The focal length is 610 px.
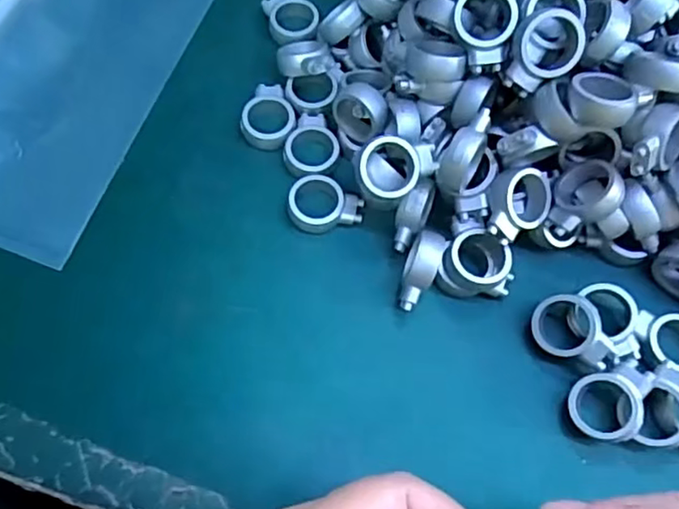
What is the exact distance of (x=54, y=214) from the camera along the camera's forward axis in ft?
0.88

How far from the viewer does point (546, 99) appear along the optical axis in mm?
246

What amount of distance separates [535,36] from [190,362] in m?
0.20

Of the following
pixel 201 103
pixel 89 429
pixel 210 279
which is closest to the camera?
pixel 89 429

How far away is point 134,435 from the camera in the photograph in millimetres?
241

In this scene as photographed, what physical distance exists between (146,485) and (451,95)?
20.2cm

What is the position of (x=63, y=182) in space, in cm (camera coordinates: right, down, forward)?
(-12.8, -3.3, 27.6)

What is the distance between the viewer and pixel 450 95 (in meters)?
0.26

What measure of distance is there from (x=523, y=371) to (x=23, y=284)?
0.716 feet

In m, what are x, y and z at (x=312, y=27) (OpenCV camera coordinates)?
(-0.014, -0.116, 0.311)

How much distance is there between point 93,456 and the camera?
9.29 inches

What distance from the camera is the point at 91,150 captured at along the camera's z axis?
28.4 cm

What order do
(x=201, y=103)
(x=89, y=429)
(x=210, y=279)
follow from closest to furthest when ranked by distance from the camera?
(x=89, y=429) < (x=210, y=279) < (x=201, y=103)

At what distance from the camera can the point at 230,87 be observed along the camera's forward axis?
12.00 inches

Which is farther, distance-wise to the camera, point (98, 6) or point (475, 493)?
point (98, 6)

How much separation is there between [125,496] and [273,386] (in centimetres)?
7.1

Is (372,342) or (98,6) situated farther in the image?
(98,6)

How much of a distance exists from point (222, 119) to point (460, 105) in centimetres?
11.4

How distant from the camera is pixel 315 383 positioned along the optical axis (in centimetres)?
25.1

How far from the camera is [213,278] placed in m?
0.27

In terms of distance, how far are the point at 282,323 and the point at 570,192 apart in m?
0.14

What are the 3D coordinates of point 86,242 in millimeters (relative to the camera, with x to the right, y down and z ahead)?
(-114, -5, 268)

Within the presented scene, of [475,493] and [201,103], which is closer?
[475,493]
